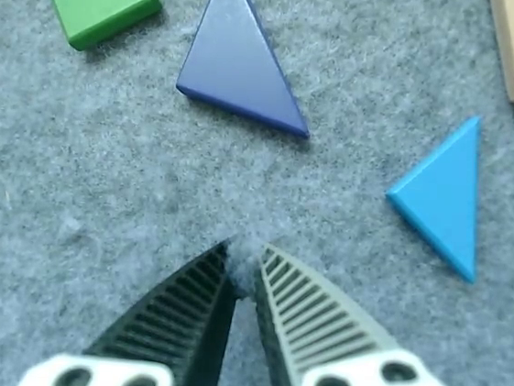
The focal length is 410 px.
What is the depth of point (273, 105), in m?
0.128
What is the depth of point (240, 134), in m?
0.138
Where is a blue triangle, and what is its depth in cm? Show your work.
Position in the image: (231, 71)
Edge pixels: (178, 89), (270, 48)
Span in the image = √((270 - 178)² + (89 - 48)²) = 101 px
Real span ≈ 3.2 cm
Distance = focal length × real span / span in the image = 410 × 3.2 / 101 = 13.0 cm
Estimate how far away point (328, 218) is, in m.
0.131
